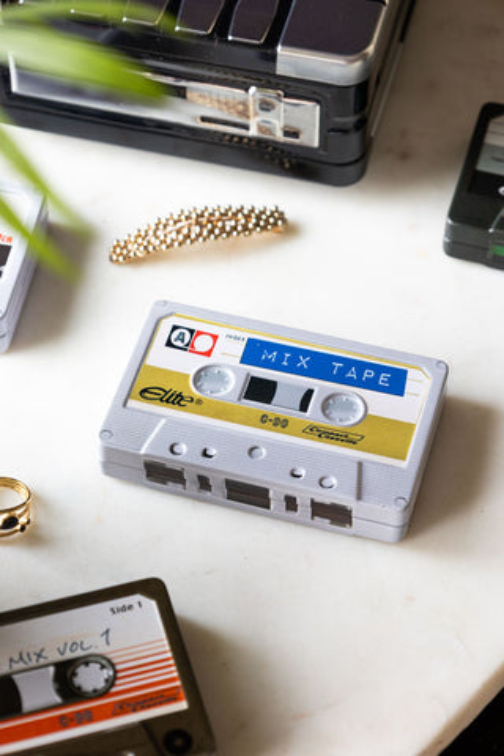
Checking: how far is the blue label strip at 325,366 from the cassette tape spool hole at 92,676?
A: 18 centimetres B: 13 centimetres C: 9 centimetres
B

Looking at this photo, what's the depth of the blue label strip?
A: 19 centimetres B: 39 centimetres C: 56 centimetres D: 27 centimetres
C

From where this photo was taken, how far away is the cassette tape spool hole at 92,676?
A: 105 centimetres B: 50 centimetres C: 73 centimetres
B

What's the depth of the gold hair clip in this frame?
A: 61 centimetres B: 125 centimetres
A

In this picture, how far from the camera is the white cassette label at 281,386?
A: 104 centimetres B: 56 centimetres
B

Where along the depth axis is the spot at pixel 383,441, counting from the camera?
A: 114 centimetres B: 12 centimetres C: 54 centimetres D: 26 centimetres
C

